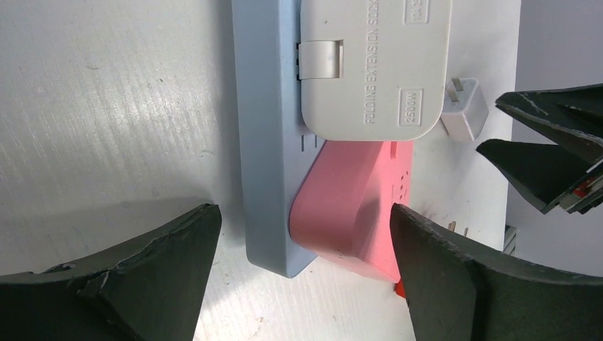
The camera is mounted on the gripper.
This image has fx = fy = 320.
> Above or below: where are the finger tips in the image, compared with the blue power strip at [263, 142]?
Below
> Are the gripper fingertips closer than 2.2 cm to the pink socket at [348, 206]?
No
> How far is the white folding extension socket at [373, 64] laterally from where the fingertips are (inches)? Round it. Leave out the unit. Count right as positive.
+1
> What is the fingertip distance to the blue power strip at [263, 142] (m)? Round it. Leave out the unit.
0.04
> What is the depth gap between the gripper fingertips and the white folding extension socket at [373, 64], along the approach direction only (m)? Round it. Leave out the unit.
0.02
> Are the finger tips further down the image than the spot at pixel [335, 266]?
No
